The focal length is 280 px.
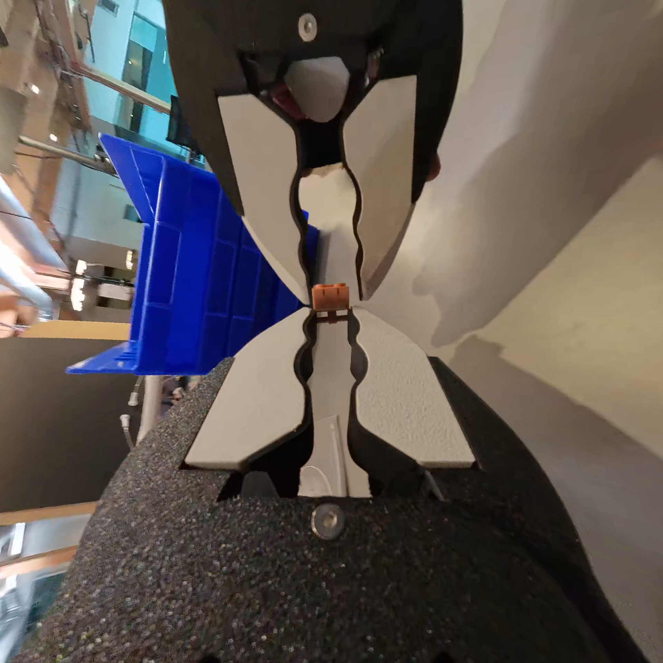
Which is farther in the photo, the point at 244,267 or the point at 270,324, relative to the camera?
the point at 270,324

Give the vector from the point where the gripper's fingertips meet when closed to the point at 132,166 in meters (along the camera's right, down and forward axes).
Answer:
(-0.207, -0.162, 0.146)

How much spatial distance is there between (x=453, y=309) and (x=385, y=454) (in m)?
0.15

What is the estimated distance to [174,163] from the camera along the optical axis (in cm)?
26.0

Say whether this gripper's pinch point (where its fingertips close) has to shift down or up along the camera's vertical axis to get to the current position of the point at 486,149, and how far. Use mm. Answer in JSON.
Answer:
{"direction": "up", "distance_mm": 111}

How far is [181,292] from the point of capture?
27.1cm

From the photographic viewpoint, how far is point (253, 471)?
0.209ft

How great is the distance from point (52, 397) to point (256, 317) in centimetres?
47.4

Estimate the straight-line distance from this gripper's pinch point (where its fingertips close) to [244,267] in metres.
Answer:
0.19

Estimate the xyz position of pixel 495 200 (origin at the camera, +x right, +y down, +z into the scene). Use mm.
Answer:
(103, -82, 175)

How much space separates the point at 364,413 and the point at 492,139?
20.5 cm

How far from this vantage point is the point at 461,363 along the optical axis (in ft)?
0.59

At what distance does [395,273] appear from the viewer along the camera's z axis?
24.1 centimetres

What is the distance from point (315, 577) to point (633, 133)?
8.08 inches

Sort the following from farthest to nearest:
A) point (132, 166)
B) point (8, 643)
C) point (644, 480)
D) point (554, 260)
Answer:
point (8, 643), point (132, 166), point (554, 260), point (644, 480)

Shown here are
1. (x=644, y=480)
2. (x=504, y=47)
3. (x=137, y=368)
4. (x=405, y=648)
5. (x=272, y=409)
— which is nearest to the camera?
(x=405, y=648)

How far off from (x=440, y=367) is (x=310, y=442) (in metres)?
0.05

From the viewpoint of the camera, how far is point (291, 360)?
93mm

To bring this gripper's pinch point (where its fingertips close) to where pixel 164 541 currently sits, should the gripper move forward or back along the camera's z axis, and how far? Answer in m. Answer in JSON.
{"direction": "back", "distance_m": 0.097}

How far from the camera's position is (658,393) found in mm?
110

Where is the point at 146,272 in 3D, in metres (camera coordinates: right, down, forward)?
(-0.321, -0.102, 0.483)

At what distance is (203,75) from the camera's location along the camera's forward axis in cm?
9.4

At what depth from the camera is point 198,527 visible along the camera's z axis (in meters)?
0.05

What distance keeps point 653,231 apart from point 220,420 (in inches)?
7.16

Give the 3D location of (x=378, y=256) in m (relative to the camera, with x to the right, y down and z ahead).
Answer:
(0.022, -0.035, 0.130)

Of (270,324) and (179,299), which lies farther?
(270,324)

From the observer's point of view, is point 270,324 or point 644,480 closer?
point 644,480
